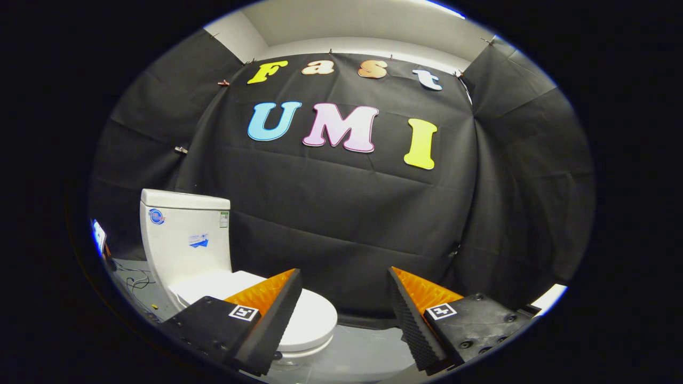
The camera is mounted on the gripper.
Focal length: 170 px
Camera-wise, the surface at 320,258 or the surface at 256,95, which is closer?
The surface at 320,258
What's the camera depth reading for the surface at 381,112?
Approximately 0.829 metres
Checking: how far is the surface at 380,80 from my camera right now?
Approximately 0.873 metres
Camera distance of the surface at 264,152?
Approximately 0.841 metres
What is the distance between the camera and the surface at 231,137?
Approximately 0.886 metres
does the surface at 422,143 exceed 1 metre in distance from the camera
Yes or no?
No
